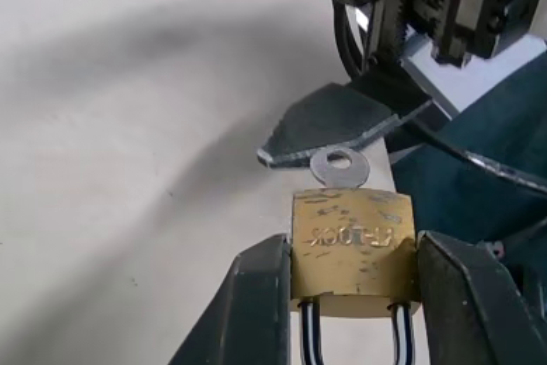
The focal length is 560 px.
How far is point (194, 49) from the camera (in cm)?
22.9
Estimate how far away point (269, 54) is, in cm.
26.9
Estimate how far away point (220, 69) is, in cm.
23.6
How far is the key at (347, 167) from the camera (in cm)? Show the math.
Real size ≈ 1.3 cm
Opposite edges: (309, 167), (369, 167)
Size in the image = 369 - 309 = 60 px
Distance = focal length * real size / size in the image = 560 * 1.3 / 60 = 12.1 cm
